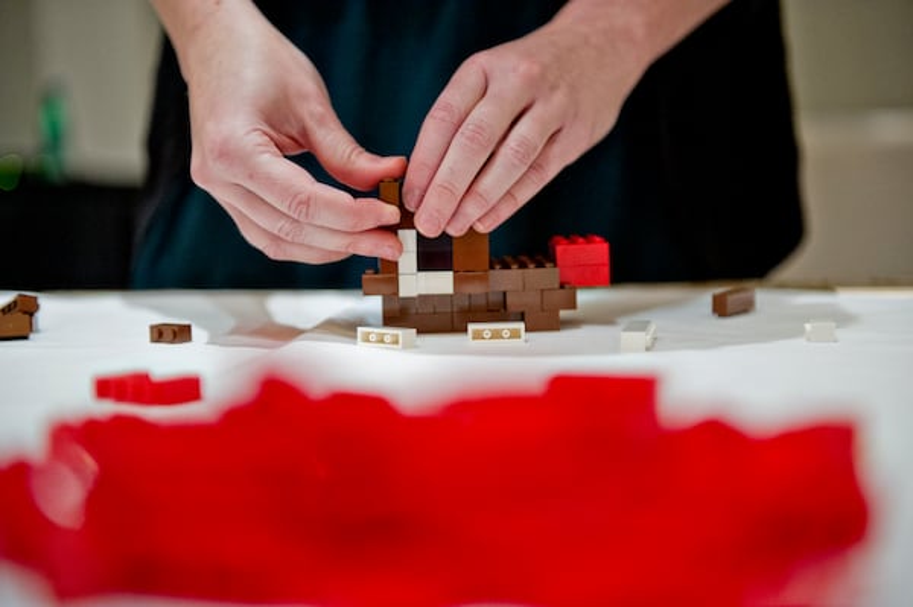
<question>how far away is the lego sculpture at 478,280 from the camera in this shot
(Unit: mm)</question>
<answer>around 645 millimetres</answer>
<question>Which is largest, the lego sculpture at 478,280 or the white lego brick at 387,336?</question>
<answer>the lego sculpture</answer>
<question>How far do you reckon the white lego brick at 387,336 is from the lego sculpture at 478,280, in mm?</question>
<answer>around 58 millimetres</answer>
